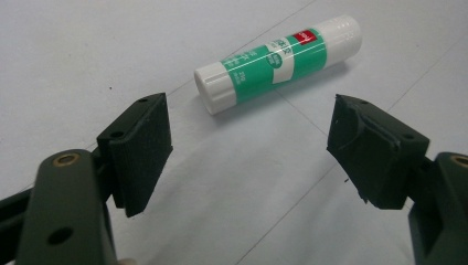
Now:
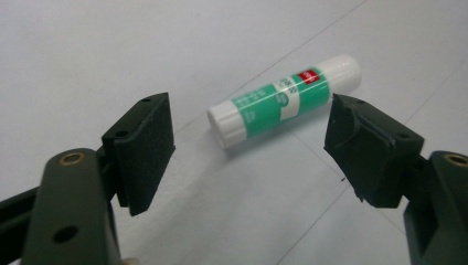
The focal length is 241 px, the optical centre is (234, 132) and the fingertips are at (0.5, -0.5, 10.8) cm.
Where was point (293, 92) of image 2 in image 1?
[287, 53]
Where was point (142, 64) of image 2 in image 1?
[128, 29]
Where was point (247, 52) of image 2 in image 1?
[240, 16]
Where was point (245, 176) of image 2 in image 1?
[236, 145]
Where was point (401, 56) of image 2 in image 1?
[405, 22]
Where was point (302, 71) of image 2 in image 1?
[298, 31]
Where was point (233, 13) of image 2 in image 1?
out of view
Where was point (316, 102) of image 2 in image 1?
[311, 66]
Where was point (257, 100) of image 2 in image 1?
[249, 61]
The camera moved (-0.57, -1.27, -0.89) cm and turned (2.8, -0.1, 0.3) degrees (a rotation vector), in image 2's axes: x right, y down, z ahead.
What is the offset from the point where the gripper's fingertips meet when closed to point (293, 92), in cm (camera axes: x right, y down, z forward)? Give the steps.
Match in image 1: (287, 53)
Lens distortion: small
With the camera's turn undone = (287, 53) rotated by (-2.8, 0.1, -0.3) degrees = (286, 66)
Disparity in y = 66 − 92 = -26 px
Pixels from centre = 66 − 132 = -66 px
Depth = (focal length × move down − pixels from centre × move ahead) / disparity = (241 × (-1.27) − (-66) × (-0.89)) / (-26) = (-306.07 − 58.74) / (-26) = -364.81 / (-26) = 14.0 cm
Right of the camera = (x − centre x) × depth / focal length = (293 − 234) × 14.0 / 241 = 3.4 cm
Down from the camera = (y − centre y) × depth / focal length = (92 − 132) × 14.0 / 241 = -2.3 cm
From the fingertips = (right, down, depth) − fingertips = (3.4, -2.3, 14.0) − (0.5, -0.5, 10.8) = (2.9, -1.8, 3.2) cm
Between the fingers? no
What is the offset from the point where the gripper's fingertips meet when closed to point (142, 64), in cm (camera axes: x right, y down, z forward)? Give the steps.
Match in image 1: (128, 29)
Lens distortion: small
With the camera's turn undone = (128, 29) rotated by (-2.8, 0.1, -0.3) degrees = (130, 43)
Disparity in y = 43 − 64 = -21 px
Pixels from centre = 43 − 132 = -89 px
Depth = (focal length × move down − pixels from centre × move ahead) / disparity = (241 × (-1.27) − (-89) × (-0.89)) / (-21) = (-306.07 − 79.21) / (-21) = -385.28 / (-21) = 18.3 cm
Right of the camera = (x − centre x) × depth / focal length = (142 − 234) × 18.3 / 241 = -7.0 cm
Down from the camera = (y − centre y) × depth / focal length = (64 − 132) × 18.3 / 241 = -5.2 cm
From the fingertips = (right, down, depth) − fingertips = (-7.0, -5.2, 18.3) − (0.5, -0.5, 10.8) = (-7.5, -4.7, 7.5) cm
Between the fingers? no
